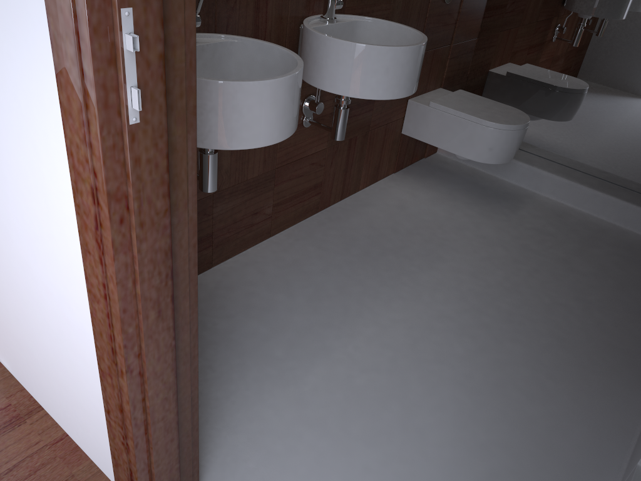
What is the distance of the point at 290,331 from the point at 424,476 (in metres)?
0.63

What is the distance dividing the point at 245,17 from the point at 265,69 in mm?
224

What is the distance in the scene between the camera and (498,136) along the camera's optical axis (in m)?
2.53

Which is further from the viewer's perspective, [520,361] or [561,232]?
[561,232]

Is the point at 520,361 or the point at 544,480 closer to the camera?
the point at 544,480

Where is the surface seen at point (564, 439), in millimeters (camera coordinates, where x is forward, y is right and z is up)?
(1606, 705, -575)

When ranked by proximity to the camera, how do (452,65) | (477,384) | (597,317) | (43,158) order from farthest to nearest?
1. (452,65)
2. (597,317)
3. (477,384)
4. (43,158)

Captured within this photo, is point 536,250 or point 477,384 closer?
point 477,384

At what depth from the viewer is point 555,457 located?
1.55m

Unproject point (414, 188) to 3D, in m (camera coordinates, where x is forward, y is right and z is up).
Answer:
(2.84, 0.48, 0.27)

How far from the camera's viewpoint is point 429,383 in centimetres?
173

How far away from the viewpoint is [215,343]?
5.78 ft

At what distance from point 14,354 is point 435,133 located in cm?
201

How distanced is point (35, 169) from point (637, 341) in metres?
2.02

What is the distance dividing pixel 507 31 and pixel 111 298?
8.93ft

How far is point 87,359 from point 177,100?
2.08 feet

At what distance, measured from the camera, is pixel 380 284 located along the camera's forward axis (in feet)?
6.97

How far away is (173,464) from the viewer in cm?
112

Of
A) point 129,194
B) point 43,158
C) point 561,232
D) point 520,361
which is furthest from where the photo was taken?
point 561,232

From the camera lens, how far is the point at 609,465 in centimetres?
155

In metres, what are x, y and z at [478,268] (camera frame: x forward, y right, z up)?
(2.29, 0.65, -0.12)

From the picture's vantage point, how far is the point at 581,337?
6.56 ft

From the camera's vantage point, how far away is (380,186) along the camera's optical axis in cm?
281
